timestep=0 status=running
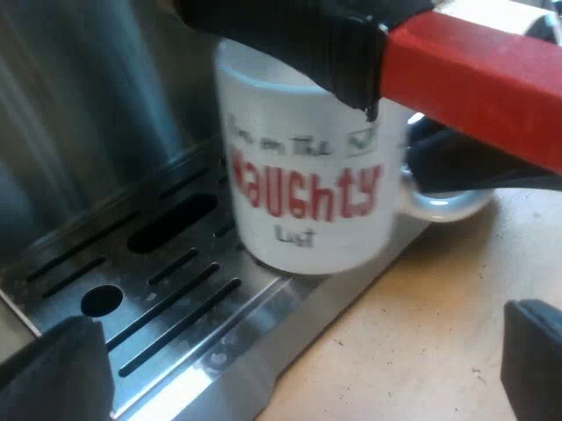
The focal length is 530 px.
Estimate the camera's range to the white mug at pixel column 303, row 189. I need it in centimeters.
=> 21.4 cm.
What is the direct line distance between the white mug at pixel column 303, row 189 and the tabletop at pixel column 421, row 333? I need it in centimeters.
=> 12.8 cm.
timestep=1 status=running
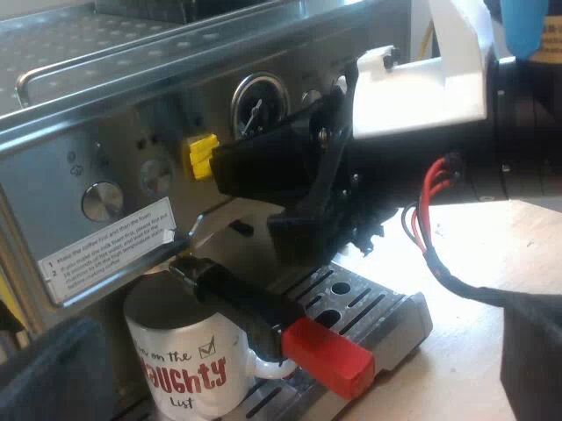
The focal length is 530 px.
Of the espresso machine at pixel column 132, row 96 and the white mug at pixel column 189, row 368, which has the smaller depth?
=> The espresso machine.
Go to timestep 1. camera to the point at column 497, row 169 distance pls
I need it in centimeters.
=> 22.4 cm.
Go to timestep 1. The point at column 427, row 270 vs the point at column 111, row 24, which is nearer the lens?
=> The point at column 111, row 24.
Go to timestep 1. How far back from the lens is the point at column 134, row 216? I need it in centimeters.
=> 26.1 cm.
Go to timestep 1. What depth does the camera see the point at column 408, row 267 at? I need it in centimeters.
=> 62.1 cm.
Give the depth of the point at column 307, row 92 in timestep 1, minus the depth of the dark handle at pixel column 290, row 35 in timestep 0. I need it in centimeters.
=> 18.2 cm.
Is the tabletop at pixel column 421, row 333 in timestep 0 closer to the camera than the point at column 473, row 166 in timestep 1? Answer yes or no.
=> No.
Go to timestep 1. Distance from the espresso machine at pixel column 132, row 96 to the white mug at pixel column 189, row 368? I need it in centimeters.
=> 20.0 cm.
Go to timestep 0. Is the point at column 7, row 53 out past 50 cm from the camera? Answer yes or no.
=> No.
